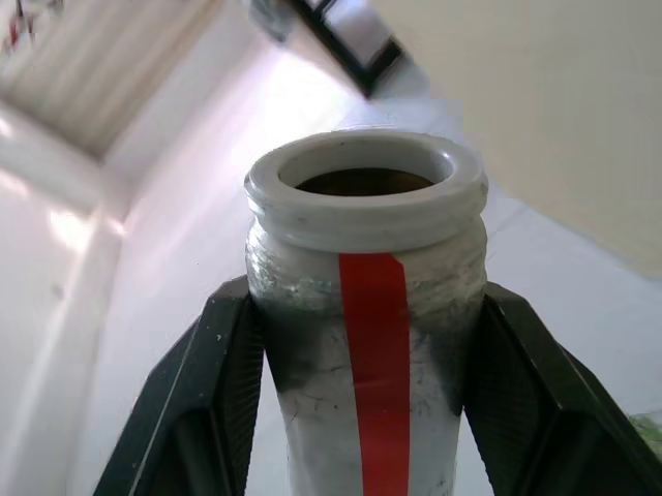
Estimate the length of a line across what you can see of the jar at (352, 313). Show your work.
Actual size: about 4.0 cm
Endpoints: (260, 313), (478, 313)
Size in pixels = 478 - 260 = 218 px
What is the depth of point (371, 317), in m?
0.066
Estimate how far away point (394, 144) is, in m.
0.079
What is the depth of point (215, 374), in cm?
6.2
